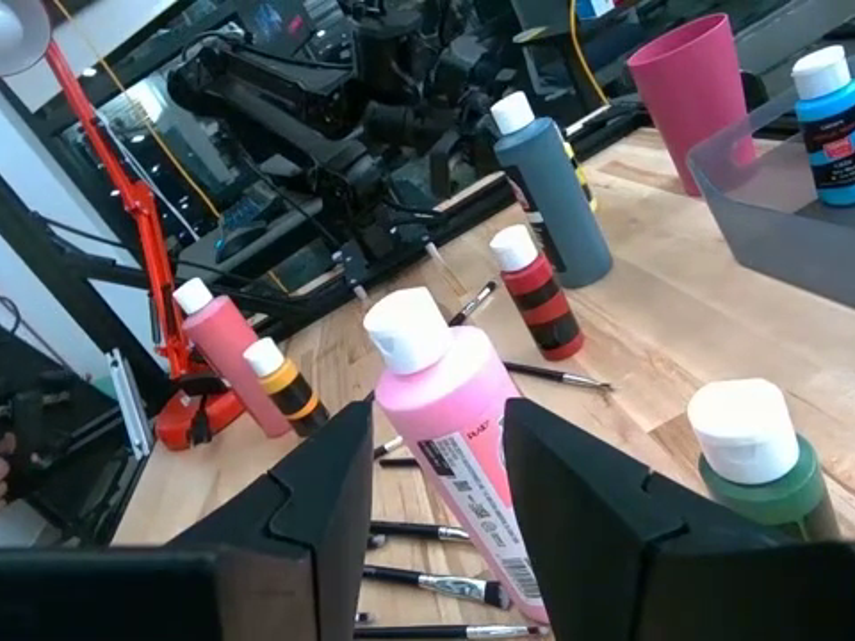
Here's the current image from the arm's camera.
Q: how far is the red bottle near 526,267 off the gripper centerline, left or right? Give it in centimeters. Format: JSON Count right as positive.
A: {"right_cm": 8.1}
Q: Going 50 cm along the direction the fingers point: short of the blue bottle near 850,177 still? Format: JSON
A: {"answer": false}
Q: Please report the distance between the fingertips and the white cap near 734,410. Give it in centimeters. Format: JSON
A: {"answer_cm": 11.5}
Q: Aligning with the blue bottle near 850,177. Lateral correction? Vertical correction? Give it in centimeters. Format: JSON Count right and up as positive.
A: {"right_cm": 29.8, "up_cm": 1.2}
Q: Along the gripper's forward direction, how far do the fingertips have left to the red bottle near 526,267? Give it in centimeters. Format: JSON
A: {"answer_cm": 28.7}
